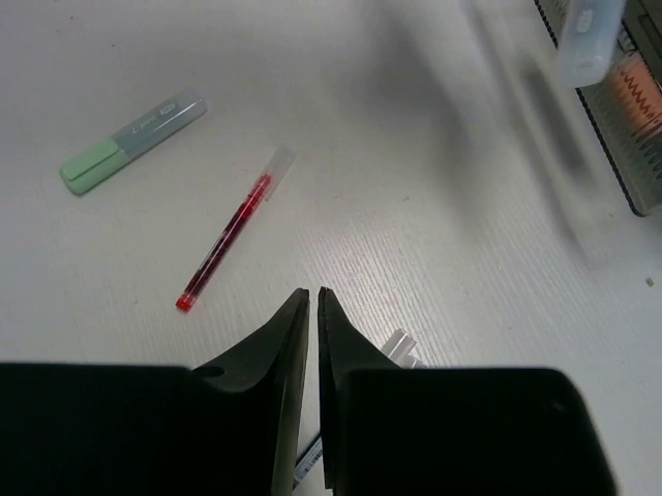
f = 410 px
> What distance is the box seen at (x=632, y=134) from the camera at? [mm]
256 mm
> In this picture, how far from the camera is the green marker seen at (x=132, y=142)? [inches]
11.8 in
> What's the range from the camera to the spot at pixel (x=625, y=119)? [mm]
258 mm
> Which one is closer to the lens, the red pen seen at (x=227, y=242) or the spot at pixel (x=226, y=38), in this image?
the red pen seen at (x=227, y=242)
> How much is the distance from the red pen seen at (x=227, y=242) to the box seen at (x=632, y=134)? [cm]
27.7 cm
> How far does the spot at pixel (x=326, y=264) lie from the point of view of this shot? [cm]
28.8 cm
